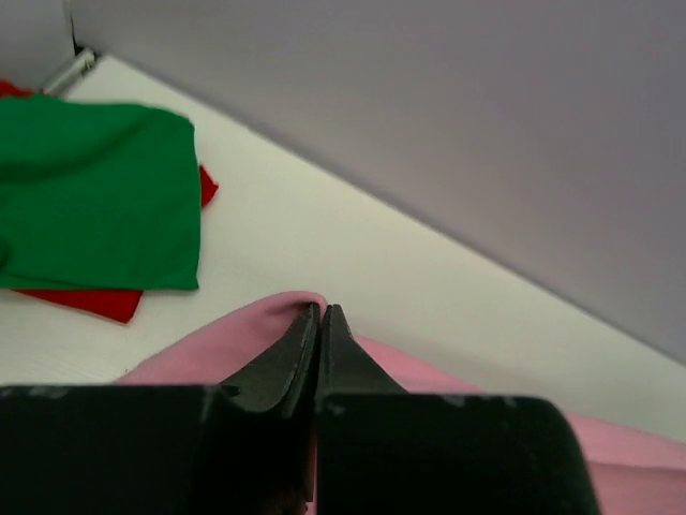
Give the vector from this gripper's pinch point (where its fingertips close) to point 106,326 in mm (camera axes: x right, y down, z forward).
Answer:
(-203, 40, 223)

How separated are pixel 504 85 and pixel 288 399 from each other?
391 millimetres

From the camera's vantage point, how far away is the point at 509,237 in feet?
1.80

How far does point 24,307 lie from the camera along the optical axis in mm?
355

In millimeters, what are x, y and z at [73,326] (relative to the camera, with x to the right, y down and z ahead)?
(-232, 56, 362)

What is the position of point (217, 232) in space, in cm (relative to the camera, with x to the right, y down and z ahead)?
(-13.1, -3.2, 44.8)

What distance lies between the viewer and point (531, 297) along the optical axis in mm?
591

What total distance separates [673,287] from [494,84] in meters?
0.37

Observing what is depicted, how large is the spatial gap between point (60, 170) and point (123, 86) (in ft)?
0.56

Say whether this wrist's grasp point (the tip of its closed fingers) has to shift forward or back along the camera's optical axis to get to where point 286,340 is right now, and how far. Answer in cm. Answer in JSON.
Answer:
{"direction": "back", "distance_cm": 4.4}

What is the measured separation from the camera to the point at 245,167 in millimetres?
493

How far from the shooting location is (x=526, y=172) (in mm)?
452

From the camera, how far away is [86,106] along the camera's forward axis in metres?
0.37

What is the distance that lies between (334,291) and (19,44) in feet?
1.32

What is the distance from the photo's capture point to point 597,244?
0.51 m

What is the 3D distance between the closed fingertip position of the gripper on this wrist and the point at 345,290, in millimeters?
331

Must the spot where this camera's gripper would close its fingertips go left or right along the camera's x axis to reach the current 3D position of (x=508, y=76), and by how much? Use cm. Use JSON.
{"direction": "right", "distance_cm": 15.4}

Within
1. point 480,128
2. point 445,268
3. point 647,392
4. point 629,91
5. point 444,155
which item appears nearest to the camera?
point 629,91

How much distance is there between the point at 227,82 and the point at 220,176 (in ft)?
0.35

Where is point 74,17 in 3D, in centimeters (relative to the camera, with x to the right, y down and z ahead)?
(-29.5, -27.1, 46.1)

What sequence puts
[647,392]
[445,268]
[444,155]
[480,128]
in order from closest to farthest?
[480,128] < [444,155] < [445,268] < [647,392]

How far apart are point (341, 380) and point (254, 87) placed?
1.506 ft

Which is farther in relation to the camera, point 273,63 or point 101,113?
point 273,63

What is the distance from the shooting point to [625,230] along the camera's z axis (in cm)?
47.6

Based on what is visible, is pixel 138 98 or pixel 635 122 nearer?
pixel 635 122

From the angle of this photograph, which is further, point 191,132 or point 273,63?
point 273,63

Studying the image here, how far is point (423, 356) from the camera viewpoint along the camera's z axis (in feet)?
1.59
